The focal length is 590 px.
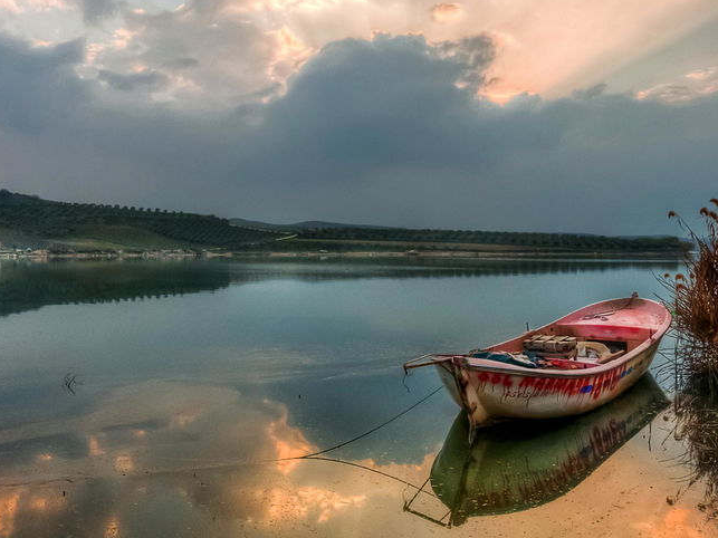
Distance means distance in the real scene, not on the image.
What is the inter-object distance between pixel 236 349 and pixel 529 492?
396 inches

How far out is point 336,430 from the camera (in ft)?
31.1

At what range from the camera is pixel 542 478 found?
26.3 feet

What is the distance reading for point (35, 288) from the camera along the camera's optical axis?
29.3 m

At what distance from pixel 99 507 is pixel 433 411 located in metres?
6.25

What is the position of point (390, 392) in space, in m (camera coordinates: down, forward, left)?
(2.49, 12.06, -0.59)

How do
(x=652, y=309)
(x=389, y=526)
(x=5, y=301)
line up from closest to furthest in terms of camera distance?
(x=389, y=526)
(x=652, y=309)
(x=5, y=301)

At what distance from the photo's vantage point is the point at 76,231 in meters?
76.3

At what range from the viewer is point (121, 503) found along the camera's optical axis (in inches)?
248

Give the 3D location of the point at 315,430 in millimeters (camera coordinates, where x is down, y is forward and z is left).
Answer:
(2583, 9446, 723)

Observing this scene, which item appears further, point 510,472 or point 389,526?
point 510,472

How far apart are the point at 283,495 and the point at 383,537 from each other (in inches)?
55.3

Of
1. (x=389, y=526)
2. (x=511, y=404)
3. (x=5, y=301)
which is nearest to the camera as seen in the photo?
(x=389, y=526)

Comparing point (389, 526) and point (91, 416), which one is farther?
point (91, 416)

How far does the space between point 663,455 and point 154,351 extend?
11715 mm

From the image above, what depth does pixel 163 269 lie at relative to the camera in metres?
49.0

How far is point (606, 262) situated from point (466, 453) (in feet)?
240

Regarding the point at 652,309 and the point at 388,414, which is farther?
the point at 652,309

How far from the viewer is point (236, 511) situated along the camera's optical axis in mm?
6333

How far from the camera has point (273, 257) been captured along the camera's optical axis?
77541 mm

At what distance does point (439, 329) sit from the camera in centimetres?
2049

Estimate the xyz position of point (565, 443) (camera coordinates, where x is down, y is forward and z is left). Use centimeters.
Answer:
(267, 940, -312)

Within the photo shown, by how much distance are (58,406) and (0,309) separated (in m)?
14.1
